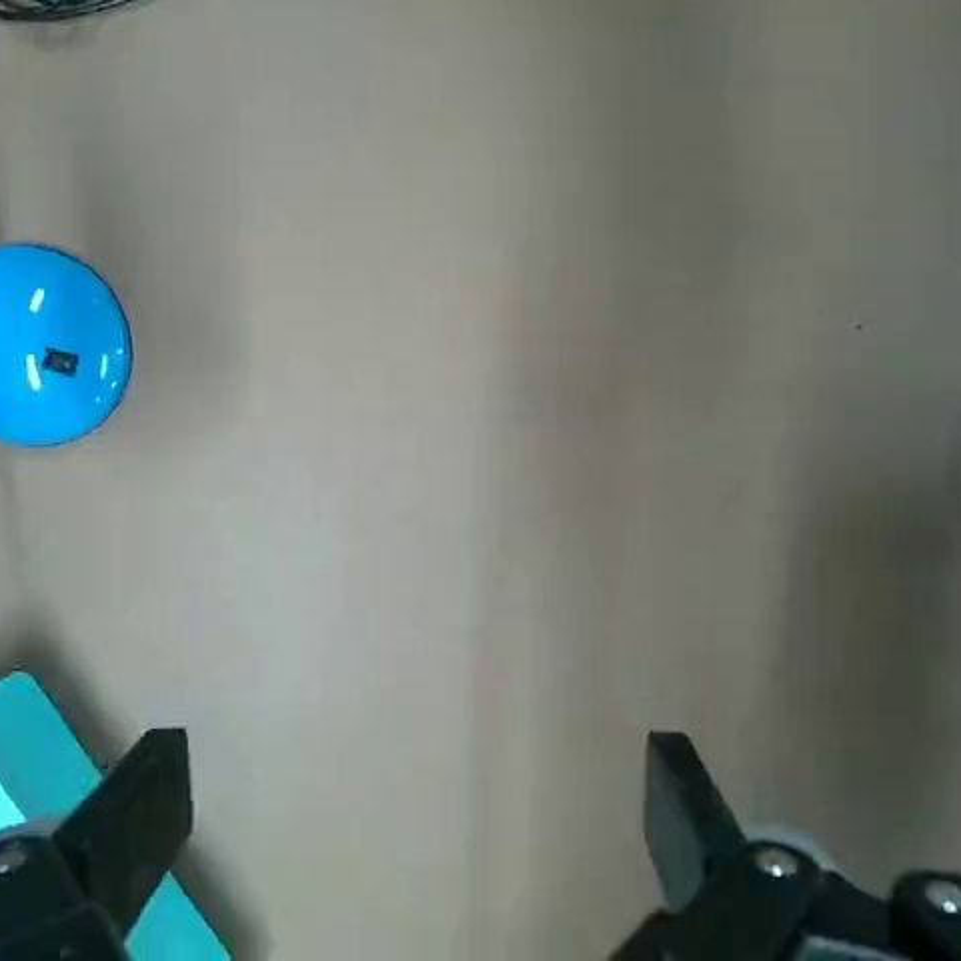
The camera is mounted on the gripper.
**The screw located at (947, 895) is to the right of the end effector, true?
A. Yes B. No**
A

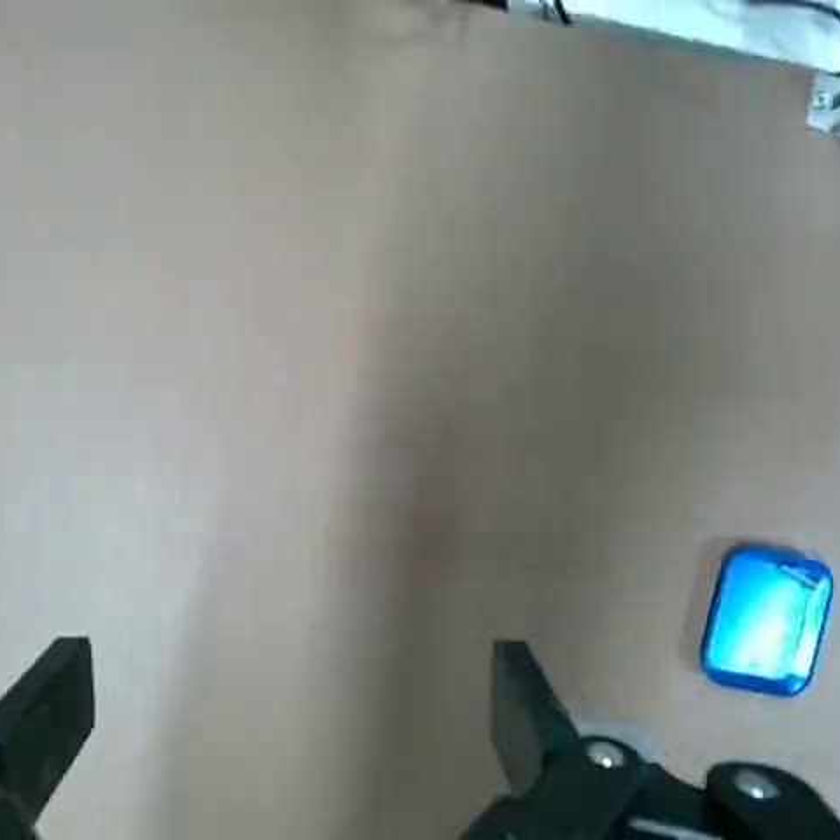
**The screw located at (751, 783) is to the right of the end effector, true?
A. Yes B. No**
A

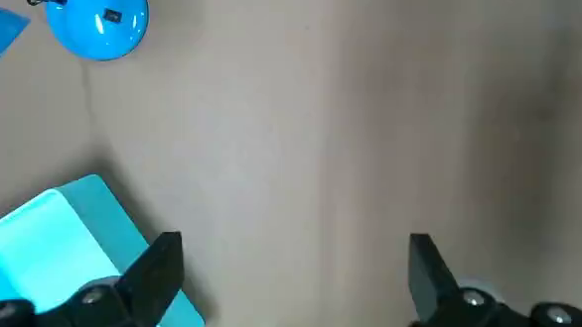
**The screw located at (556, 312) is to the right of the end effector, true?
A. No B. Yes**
B

